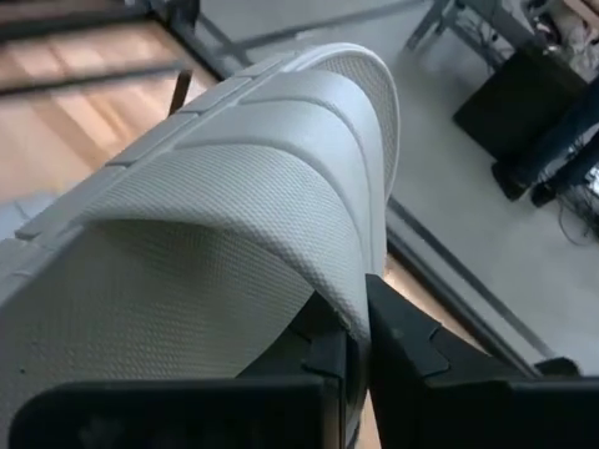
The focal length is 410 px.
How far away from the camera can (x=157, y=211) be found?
0.259 ft

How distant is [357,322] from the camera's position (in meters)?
0.08

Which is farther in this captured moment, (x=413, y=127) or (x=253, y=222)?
(x=413, y=127)

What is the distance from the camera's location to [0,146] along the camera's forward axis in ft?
1.23

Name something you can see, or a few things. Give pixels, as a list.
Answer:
- ribbed strap (212, 237)

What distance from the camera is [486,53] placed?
2.92 meters

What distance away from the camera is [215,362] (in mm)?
134

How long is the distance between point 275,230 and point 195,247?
0.189 ft

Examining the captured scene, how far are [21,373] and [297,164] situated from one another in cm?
8.2

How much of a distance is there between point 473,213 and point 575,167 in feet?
2.94

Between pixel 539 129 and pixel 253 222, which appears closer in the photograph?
pixel 253 222

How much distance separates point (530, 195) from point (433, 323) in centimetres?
325.8

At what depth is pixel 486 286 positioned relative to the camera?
2132 mm

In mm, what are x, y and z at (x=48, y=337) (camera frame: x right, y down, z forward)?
(-61, 28, 102)

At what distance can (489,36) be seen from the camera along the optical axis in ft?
9.51

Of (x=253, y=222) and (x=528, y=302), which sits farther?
(x=528, y=302)

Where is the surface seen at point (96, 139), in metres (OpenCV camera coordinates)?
(-0.205, -0.087, 0.421)

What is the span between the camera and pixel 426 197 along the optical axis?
2322 millimetres
